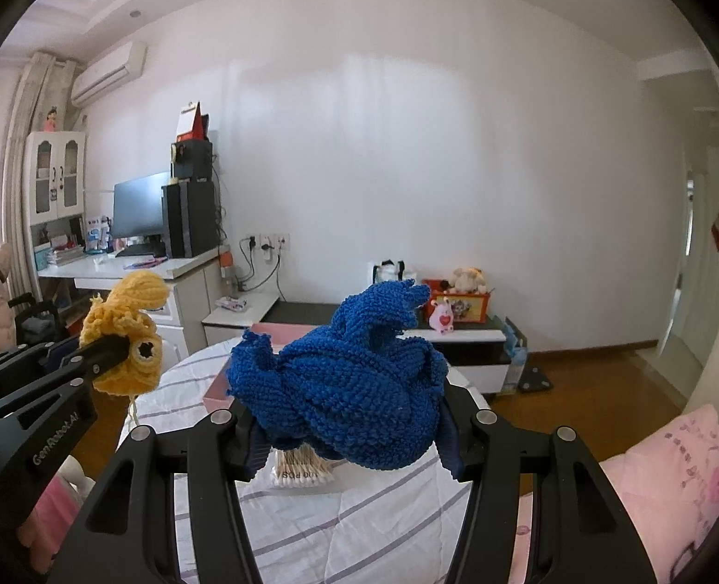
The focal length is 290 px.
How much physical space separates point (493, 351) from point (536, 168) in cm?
114.6

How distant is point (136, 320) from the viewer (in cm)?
12.1

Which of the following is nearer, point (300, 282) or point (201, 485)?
point (201, 485)

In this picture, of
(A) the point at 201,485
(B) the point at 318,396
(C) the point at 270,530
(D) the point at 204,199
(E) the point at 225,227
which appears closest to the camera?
(A) the point at 201,485

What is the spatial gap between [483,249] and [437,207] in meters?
0.382

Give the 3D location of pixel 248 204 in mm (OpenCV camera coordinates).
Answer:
(-659, -523, 1564)

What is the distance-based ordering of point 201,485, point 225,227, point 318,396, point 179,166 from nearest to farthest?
1. point 201,485
2. point 318,396
3. point 179,166
4. point 225,227

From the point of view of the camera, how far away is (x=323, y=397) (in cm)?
7.5

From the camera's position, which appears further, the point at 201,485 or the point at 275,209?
the point at 275,209

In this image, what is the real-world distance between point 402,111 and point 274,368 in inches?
65.28

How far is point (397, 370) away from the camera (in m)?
0.083

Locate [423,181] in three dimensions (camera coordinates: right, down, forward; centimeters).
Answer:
(35.9, -61.3, 148.8)

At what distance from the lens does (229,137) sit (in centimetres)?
143.0

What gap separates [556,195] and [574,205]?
176 millimetres

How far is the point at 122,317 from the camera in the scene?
0.113 meters

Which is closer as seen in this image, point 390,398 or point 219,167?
point 390,398

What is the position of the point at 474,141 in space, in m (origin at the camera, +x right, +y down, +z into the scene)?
(0.663, -0.864, 1.385)

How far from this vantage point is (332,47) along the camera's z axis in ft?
4.016

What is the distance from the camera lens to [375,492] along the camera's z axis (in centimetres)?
27.9

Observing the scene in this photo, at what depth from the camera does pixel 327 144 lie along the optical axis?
4.723ft

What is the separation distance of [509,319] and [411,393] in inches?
76.42

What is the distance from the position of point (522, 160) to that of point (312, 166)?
4.132 ft

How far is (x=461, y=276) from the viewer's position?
1531 millimetres
